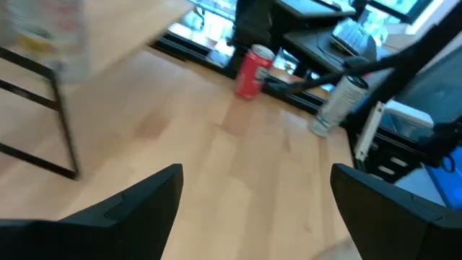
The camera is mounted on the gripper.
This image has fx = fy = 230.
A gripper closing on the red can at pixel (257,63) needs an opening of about 6.2cm.
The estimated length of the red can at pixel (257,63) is 12.6cm.
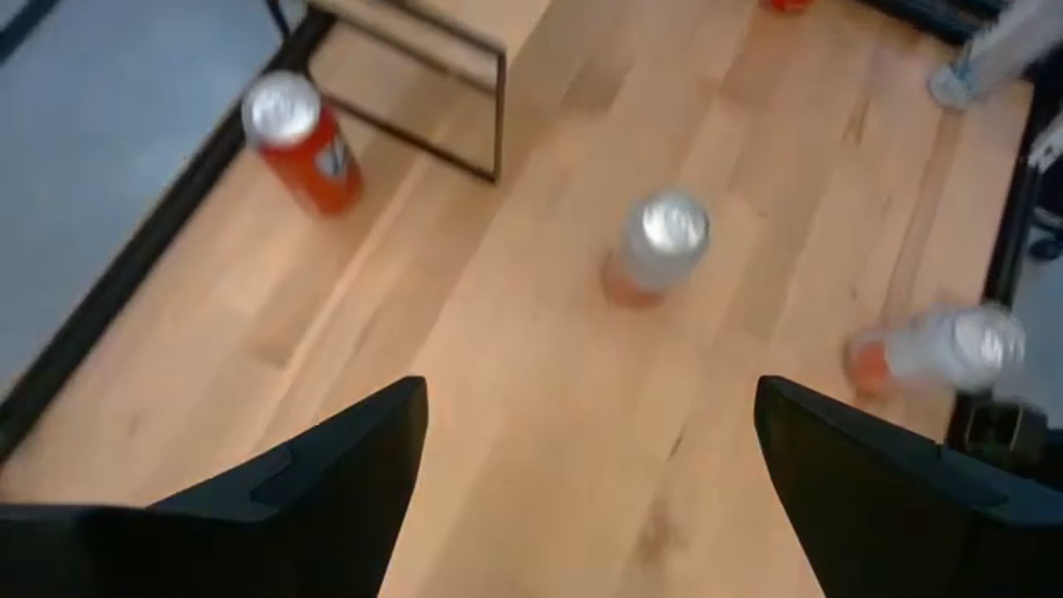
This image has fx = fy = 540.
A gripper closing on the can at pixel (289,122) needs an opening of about 5.9cm.
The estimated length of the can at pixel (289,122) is 12.4cm.
